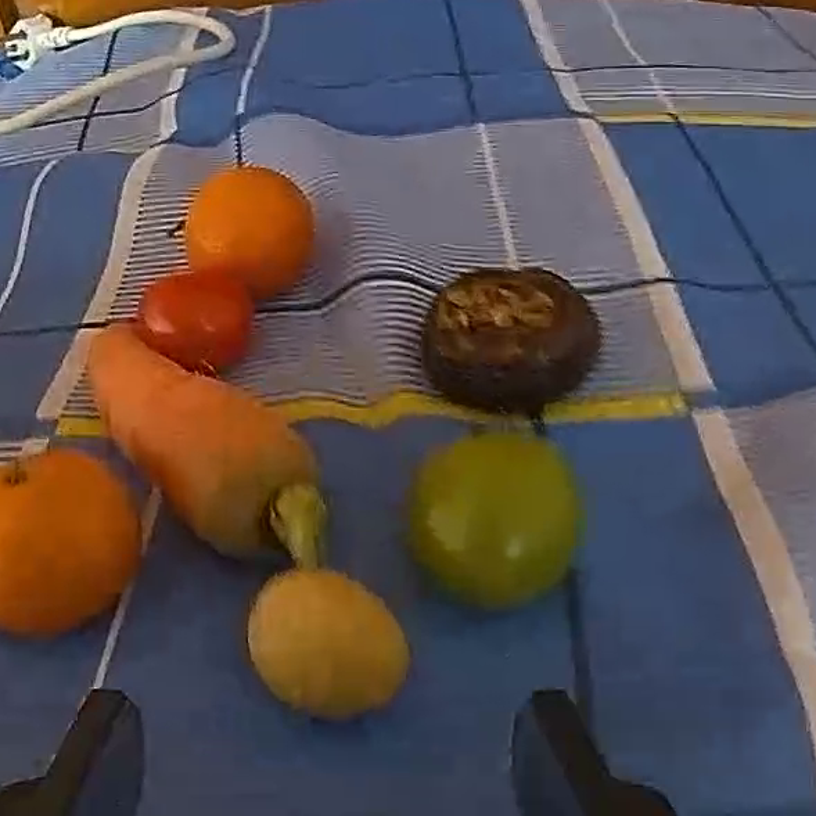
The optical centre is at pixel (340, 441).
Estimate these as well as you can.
### What is the position of the carrot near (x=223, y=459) in cm, measured from the camera along the axes x right, y down, z forward?
(-2.0, -0.4, 16.8)

